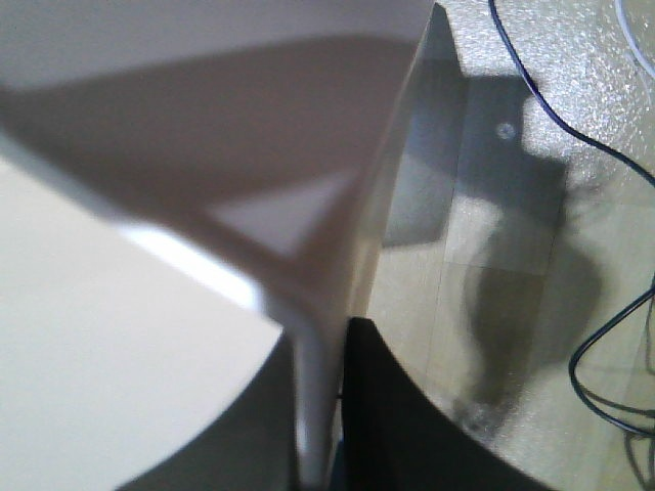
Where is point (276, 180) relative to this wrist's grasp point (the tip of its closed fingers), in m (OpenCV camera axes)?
(-0.014, -0.043, 0.011)

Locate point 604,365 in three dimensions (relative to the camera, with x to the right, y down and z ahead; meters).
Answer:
(0.332, 0.164, 0.618)

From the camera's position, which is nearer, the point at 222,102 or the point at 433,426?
the point at 433,426

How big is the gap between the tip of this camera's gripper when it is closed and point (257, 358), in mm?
141

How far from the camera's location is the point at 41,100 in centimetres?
14.4

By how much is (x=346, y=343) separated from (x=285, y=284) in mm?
18

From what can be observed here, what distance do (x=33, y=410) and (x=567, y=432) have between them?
620mm

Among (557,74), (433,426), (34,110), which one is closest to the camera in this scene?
(433,426)

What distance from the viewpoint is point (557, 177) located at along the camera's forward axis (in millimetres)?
596

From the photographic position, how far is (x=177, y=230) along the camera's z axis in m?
0.16

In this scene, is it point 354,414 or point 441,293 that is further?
point 441,293

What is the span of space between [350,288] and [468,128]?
0.52 metres

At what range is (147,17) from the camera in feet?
0.51

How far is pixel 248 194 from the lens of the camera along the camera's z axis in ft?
0.41

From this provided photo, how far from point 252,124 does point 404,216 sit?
0.50 meters

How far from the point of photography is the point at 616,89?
1.849 ft

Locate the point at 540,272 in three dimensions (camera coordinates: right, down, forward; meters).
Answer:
(0.258, 0.052, 0.620)

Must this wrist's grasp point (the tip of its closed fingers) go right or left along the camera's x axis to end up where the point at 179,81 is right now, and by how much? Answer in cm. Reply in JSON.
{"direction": "left", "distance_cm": 4.5}

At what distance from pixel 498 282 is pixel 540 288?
0.05 metres

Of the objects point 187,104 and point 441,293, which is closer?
point 187,104

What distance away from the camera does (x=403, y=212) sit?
2.088 feet

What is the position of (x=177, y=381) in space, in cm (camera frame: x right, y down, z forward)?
(-7.7, 7.7, 26.1)

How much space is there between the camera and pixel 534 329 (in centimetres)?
63.4

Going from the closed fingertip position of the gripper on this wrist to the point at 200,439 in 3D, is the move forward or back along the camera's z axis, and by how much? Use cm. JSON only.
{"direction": "back", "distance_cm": 5.0}

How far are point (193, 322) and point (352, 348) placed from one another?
0.616 feet

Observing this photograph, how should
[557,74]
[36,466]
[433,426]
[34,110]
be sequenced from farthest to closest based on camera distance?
[557,74], [36,466], [34,110], [433,426]

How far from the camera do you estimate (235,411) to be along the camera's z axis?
78 millimetres
